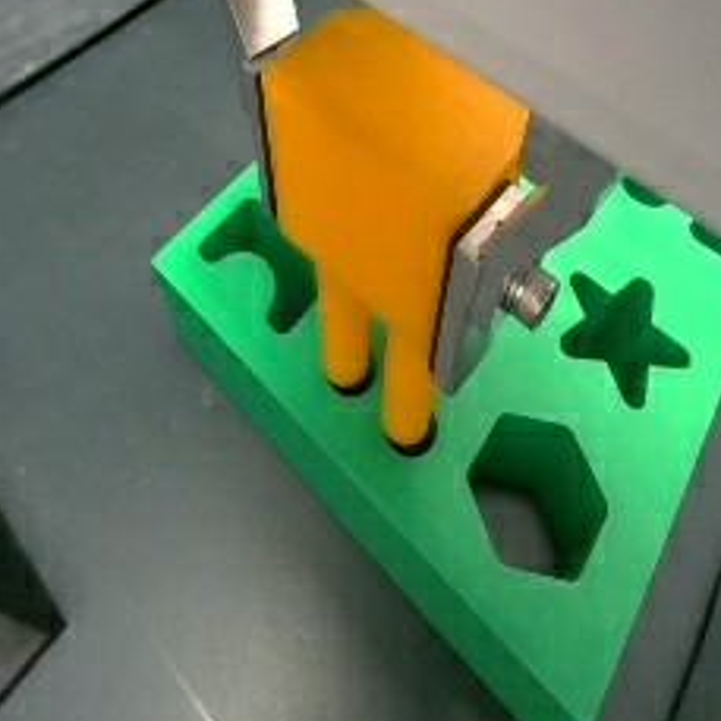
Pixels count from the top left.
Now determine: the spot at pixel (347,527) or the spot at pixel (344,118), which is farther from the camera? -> spot at pixel (347,527)
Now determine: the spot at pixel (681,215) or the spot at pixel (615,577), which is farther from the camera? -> spot at pixel (681,215)
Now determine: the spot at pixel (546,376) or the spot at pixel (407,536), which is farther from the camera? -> spot at pixel (546,376)
